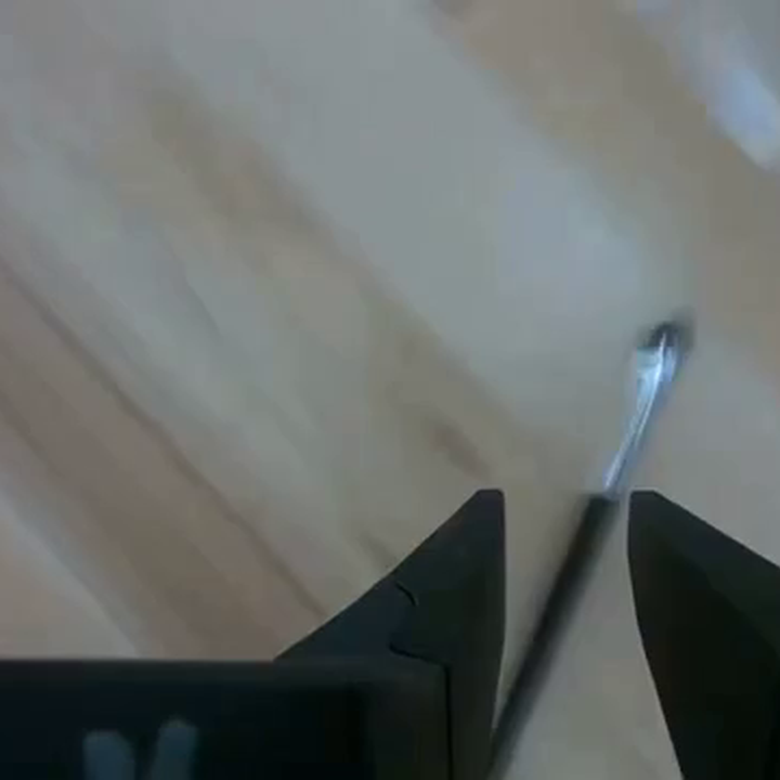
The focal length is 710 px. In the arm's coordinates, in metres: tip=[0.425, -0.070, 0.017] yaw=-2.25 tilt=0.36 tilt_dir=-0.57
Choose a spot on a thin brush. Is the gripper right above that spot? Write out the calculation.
Thin brush: pixel (640, 401)
Going straight down, the gripper lands at: (559, 492)
Error right in the picture ≈ 0.015 m
Error up in the picture ≈ 0.018 m
Picture right, in the arm's axes = (cos(yaw), sin(yaw)) = (cos(-2.25), sin(-2.25)) = (-0.628, -0.778)
Picture up, in the arm's axes = (-sin(yaw), cos(yaw)) = (0.778, -0.628)
Move = error right · picture right + error up · picture up = 0.015 · (-0.628, -0.778) + 0.018 · (0.778, -0.628) = (0.005, -0.023) m
Goal = tip + move = (0.425, -0.070) + (0.005, -0.023) = (0.430, -0.093) m
Length of the move = √(0.005² + (-0.023)²) = 0.024 m
Lined up (within 0.02 m)? 0.024 ≥ 0.02, so no
